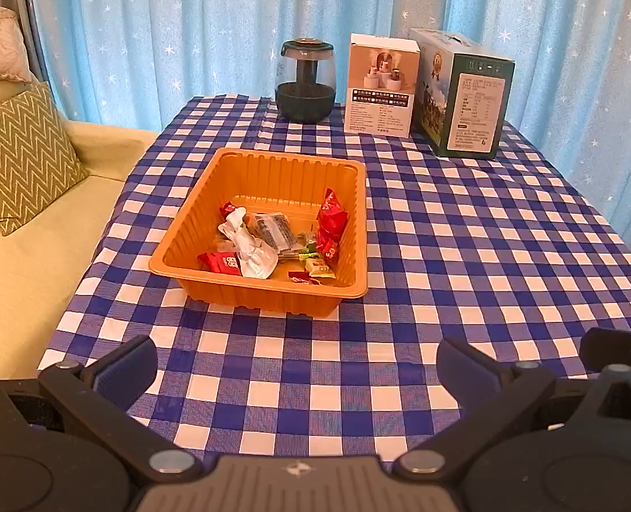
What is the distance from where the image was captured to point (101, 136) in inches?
47.60

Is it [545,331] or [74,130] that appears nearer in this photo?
[545,331]

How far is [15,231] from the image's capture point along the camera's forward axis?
101.8 cm

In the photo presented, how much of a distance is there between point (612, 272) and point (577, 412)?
613 millimetres

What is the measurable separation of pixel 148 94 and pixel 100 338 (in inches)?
42.88

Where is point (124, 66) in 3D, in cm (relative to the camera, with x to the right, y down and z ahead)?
(-62.5, -61.9, 120.7)

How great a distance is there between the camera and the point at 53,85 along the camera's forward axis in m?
1.25

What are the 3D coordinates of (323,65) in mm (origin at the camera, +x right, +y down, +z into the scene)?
(19, -389, 816)

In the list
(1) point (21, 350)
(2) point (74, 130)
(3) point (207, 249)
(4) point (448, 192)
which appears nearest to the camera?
(3) point (207, 249)

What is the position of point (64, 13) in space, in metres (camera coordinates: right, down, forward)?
(-0.845, -0.815, 1.090)

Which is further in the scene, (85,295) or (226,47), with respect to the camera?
(226,47)

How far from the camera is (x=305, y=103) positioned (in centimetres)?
81.6

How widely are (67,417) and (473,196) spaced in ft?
2.23

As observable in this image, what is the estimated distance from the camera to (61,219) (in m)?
1.08

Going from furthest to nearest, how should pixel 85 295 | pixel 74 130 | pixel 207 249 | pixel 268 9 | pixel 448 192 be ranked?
pixel 74 130 → pixel 268 9 → pixel 448 192 → pixel 207 249 → pixel 85 295

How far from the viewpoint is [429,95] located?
78.2cm

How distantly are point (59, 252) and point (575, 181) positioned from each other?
4.691 feet

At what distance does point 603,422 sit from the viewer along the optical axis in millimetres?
63

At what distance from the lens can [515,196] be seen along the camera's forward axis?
2.208 feet

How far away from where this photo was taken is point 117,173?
49.66 inches

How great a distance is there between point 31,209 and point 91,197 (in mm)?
199

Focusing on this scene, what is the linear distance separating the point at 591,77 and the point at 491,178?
533 mm

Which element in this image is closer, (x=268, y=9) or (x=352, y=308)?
(x=352, y=308)
